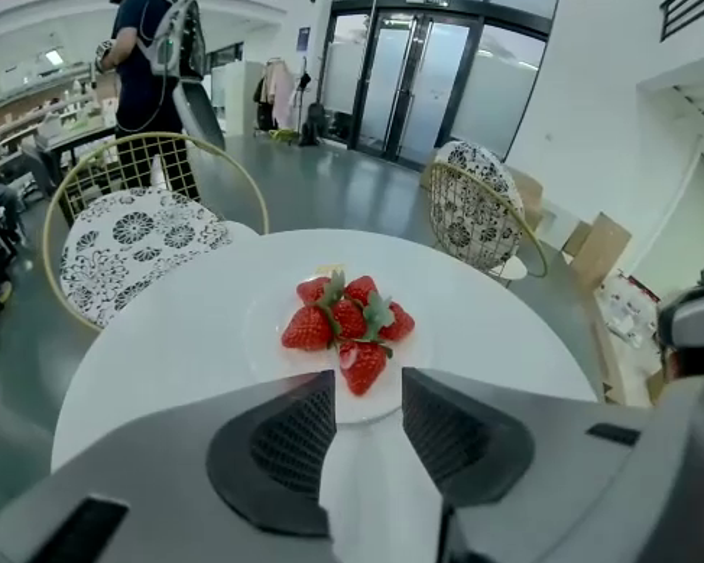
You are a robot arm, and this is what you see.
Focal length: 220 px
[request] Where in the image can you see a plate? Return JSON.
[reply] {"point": [268, 329]}
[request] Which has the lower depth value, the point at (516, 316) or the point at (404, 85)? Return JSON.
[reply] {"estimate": "point at (516, 316)"}
